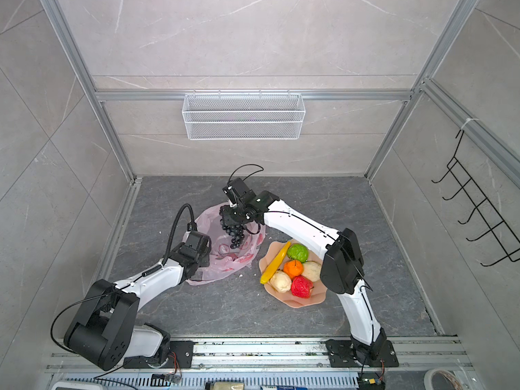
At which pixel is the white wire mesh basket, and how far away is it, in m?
(219, 110), 0.938 m
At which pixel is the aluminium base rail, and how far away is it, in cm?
(440, 363), 75.0 cm
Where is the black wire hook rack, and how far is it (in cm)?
(514, 249), 59.4 cm
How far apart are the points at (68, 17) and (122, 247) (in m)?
0.78
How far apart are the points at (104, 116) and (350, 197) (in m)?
1.11
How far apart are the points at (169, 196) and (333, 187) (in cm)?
78.0
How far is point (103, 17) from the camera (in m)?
0.76
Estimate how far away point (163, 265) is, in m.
0.58
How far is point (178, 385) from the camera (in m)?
0.71
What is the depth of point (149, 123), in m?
1.05
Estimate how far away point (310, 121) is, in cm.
104.8
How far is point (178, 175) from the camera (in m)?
1.24
